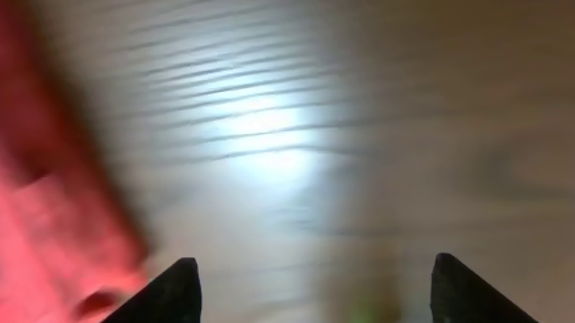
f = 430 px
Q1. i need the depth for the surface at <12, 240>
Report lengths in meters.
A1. 0.183 meters

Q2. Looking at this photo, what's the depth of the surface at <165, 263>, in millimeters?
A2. 237 millimeters

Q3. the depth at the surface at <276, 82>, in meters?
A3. 0.170 meters

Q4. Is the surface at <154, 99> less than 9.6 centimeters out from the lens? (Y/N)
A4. N

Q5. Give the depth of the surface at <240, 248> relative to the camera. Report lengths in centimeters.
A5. 22.8 centimeters

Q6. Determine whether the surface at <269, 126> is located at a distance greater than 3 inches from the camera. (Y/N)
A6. Y

